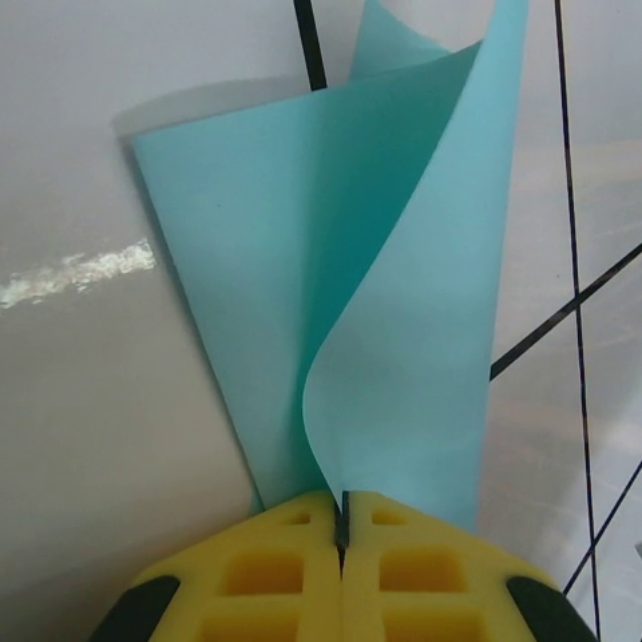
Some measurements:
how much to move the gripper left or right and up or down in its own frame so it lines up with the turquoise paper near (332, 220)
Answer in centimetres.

0.2 centimeters left; 4.9 centimeters up

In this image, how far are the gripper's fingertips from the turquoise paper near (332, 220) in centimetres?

5.2 centimeters

